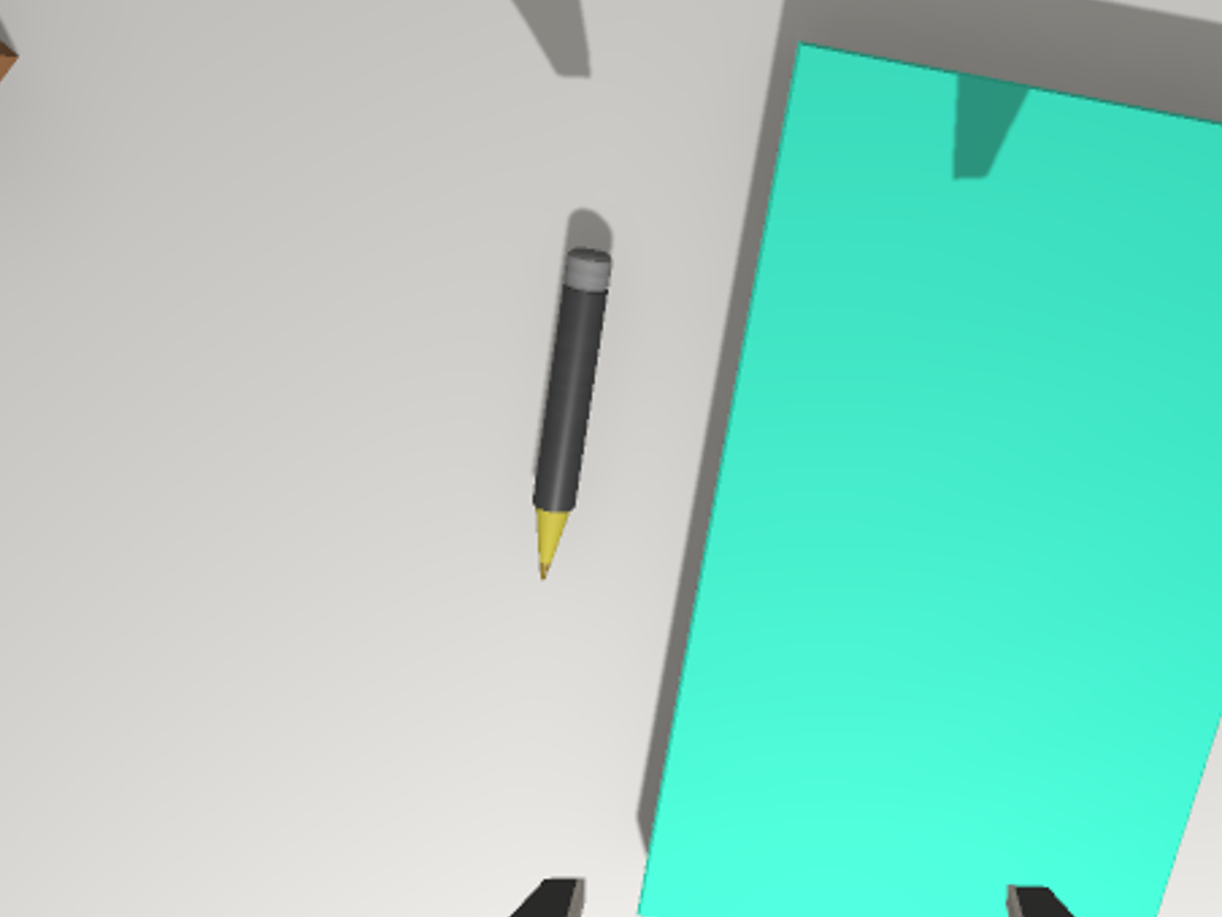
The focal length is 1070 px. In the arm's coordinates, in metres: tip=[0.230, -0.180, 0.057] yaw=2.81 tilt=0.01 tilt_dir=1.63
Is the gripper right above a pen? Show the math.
Pen: at (569, 396)
Going straight down, the gripper lands at: (793, 591)
Gap right in the picture ≈ -0.054 m
Gap up in the picture ≈ 0.045 m
Picture right, in the arm's axes = (cos(yaw), sin(yaw)) = (cos(2.81), sin(2.81)) = (-0.946, 0.326)
Picture up, in the arm's axes = (-sin(yaw), cos(yaw)) = (-0.326, -0.946)
Move = gap right × picture right + gap up × picture up = -0.054 × (-0.946, 0.326) + 0.045 × (-0.326, -0.946) = (0.036, -0.060) m
New position = tip + move = (0.230, -0.180) + (0.036, -0.060) = (0.266, -0.240) m
Length of the move = √(0.036² + (-0.060)²) = 0.070 m
Lined up (within 0.02 m)? 0.070 ≥ 0.02, so no
